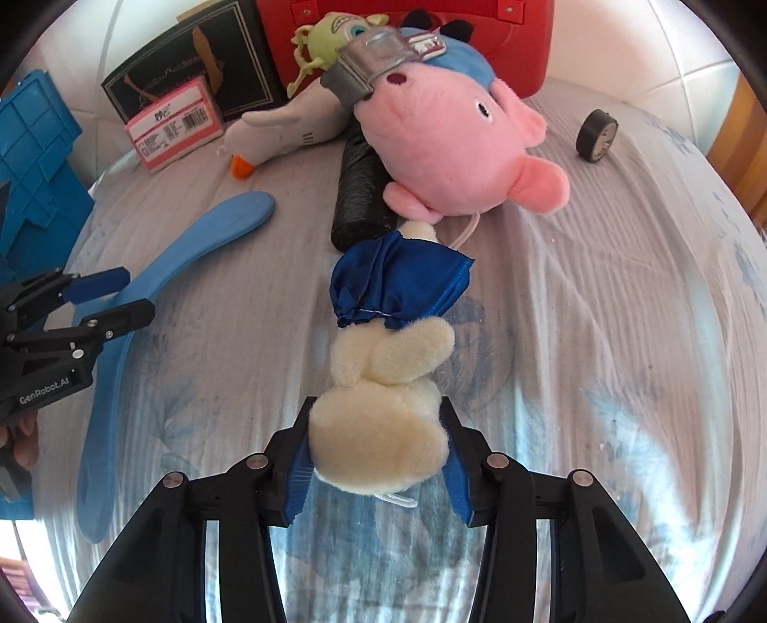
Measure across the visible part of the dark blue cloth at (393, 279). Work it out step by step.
Physical size ≈ 5.4 cm
Edge pixels: (330, 277), (469, 282)
Size in pixels = √((469 − 330)² + (282 − 277)²) = 139 px
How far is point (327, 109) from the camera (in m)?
0.186
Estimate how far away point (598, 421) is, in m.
0.114
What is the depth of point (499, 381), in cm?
13.2
